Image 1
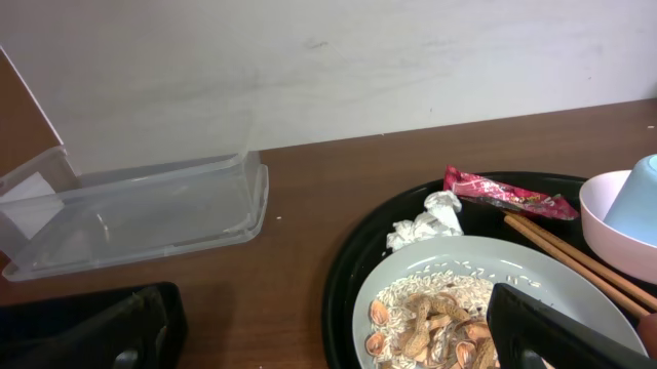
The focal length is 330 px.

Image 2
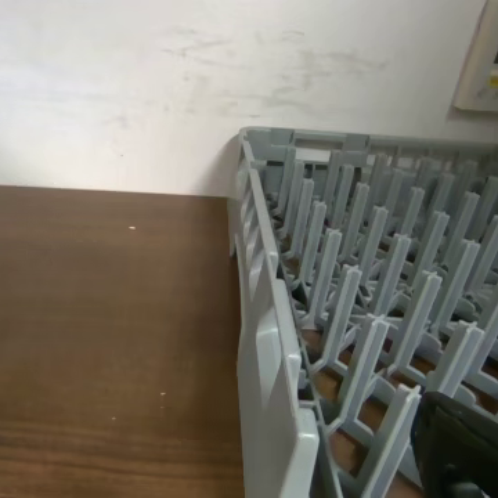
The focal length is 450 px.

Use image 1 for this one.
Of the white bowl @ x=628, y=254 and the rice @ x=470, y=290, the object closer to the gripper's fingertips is the rice.
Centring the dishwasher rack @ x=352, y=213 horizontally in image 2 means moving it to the left.
